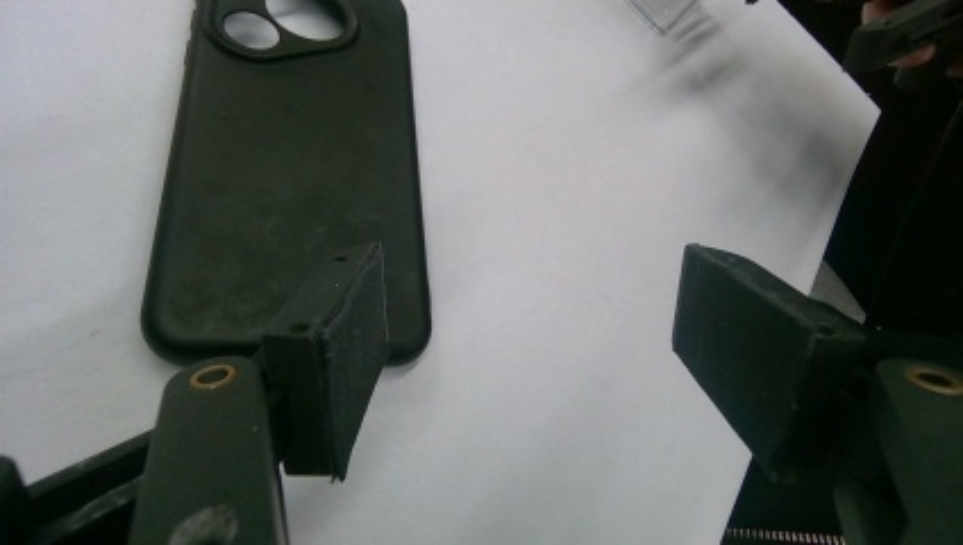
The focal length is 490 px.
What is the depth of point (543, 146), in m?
0.230
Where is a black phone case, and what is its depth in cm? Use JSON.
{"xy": [291, 180], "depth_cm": 15.4}
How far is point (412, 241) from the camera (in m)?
0.164
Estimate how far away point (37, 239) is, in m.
0.126
